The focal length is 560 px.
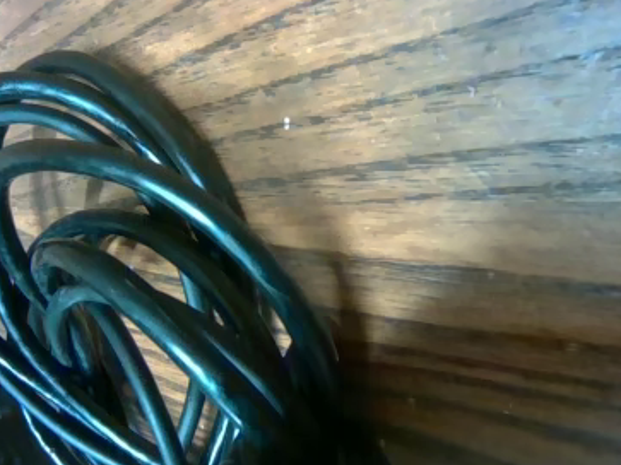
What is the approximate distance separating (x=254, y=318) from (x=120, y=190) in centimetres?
4.6

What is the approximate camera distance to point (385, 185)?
77 millimetres

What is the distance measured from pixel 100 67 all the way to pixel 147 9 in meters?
0.015

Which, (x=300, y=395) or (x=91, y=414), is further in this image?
(x=91, y=414)

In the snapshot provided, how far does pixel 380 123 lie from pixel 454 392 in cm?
4.1

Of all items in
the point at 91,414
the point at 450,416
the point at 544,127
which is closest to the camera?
the point at 544,127

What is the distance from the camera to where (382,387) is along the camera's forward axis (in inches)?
3.57

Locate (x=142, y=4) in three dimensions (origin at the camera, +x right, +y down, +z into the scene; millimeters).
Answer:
(-28, -39, 94)

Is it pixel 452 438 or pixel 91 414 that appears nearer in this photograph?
pixel 452 438

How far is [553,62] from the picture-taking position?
0.058 meters

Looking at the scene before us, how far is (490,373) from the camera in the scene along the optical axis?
0.252ft

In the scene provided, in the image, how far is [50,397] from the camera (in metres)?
0.134

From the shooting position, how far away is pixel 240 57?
8.5 cm

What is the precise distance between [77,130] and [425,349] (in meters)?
0.073

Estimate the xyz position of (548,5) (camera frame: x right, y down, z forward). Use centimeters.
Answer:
(2.5, -2.4, 5.7)

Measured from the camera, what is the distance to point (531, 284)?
0.069 meters

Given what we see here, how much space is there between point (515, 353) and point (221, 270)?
46 millimetres

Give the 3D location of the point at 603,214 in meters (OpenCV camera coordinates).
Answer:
(0.033, -0.002, 0.061)

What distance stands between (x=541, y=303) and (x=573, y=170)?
18 millimetres

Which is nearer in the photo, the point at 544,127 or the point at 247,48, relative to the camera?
the point at 544,127

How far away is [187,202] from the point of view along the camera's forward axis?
0.084m

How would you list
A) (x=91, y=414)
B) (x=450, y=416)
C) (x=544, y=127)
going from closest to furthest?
(x=544, y=127) → (x=450, y=416) → (x=91, y=414)

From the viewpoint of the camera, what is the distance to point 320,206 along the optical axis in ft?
0.280
